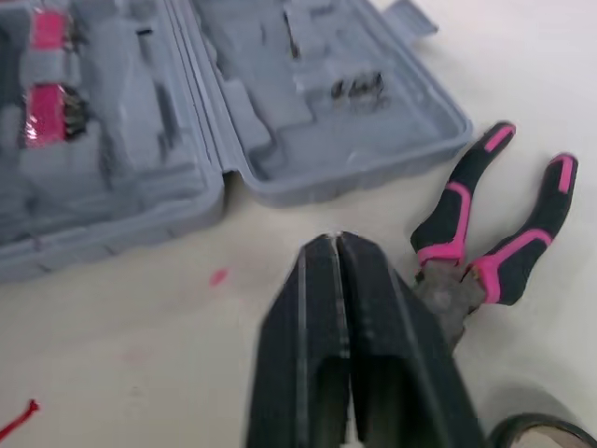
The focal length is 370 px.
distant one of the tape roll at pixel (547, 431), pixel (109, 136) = Pixel (109, 136).
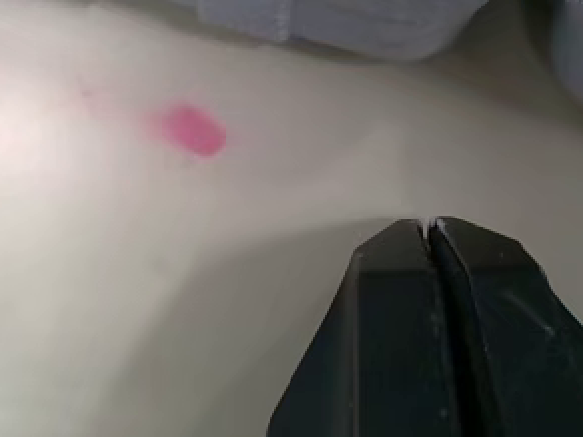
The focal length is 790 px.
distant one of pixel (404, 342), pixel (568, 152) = Pixel (568, 152).
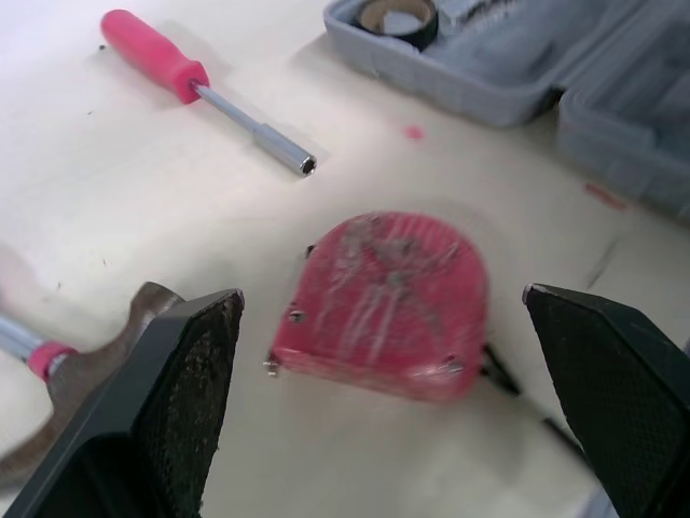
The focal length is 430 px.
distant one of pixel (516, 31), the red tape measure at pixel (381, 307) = Pixel (516, 31).
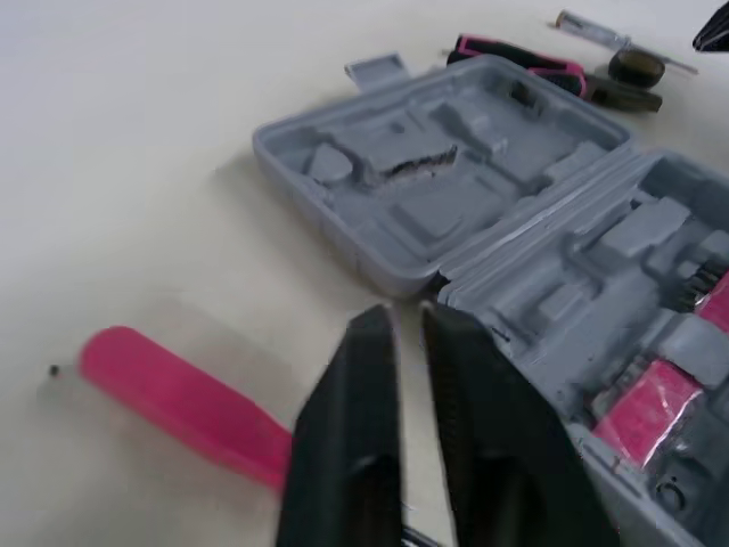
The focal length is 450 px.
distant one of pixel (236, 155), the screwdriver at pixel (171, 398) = Pixel (236, 155).
